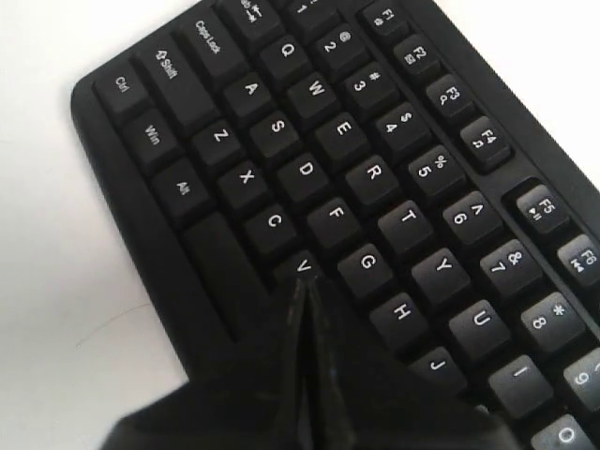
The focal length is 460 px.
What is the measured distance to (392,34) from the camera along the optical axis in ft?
0.556

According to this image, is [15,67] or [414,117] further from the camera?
[15,67]

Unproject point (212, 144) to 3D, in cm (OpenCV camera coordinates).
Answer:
(-3.2, -2.3, 16.9)

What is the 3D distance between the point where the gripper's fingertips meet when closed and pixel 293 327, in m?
0.033

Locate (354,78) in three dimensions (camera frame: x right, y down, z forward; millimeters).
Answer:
(20, -46, 167)

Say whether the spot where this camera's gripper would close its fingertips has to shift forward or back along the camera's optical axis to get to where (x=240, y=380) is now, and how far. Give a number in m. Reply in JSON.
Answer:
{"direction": "back", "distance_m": 0.052}

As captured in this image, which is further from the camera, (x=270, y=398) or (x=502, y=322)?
(x=502, y=322)

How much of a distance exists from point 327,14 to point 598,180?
0.115 m

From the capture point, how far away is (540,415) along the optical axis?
0.449 feet

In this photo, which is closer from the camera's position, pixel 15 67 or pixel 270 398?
pixel 270 398

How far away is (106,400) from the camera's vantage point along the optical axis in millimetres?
170

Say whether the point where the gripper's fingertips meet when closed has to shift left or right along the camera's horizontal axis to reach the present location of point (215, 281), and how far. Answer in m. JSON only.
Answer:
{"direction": "left", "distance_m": 0.031}

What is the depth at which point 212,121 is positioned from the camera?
0.172m

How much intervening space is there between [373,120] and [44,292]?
14.2 cm

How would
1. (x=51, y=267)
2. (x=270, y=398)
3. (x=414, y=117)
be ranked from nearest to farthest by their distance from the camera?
(x=270, y=398), (x=414, y=117), (x=51, y=267)

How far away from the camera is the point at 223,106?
0.173 metres

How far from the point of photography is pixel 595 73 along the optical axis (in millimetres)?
176

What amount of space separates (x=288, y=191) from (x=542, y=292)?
0.087 meters

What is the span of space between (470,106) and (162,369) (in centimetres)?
14.4

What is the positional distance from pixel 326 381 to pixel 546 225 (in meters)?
0.109

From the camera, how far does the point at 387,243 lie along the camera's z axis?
0.501 ft

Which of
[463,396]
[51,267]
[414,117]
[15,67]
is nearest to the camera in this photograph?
[463,396]

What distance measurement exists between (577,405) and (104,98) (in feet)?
0.626

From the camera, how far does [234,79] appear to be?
0.574 ft

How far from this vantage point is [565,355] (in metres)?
0.139

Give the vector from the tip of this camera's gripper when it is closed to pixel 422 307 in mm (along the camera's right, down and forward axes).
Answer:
(38, -1, 28)

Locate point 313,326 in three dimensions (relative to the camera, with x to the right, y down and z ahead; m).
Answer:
(0.003, 0.024, 0.092)
